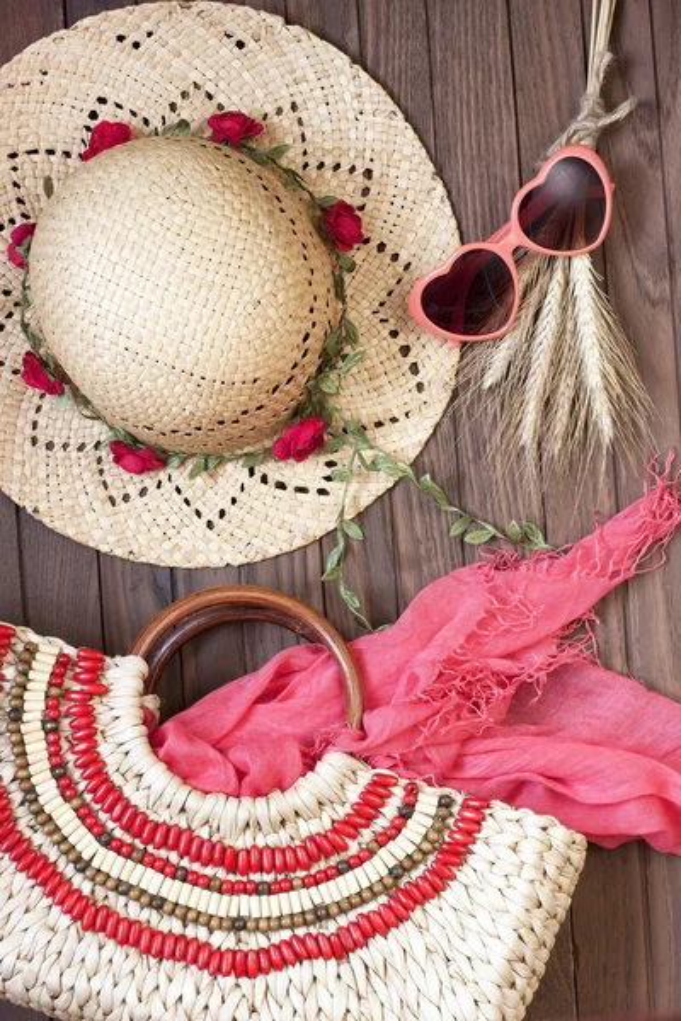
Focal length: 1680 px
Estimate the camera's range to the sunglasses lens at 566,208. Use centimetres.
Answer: 101.7 cm
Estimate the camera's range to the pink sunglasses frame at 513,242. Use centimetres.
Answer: 101.5 cm
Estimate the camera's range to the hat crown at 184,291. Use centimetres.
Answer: 93.6 cm
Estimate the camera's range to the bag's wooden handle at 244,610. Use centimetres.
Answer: 102.5 cm
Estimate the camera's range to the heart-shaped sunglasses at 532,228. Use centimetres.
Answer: 101.9 cm
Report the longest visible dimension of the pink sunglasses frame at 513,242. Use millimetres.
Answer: 148 mm
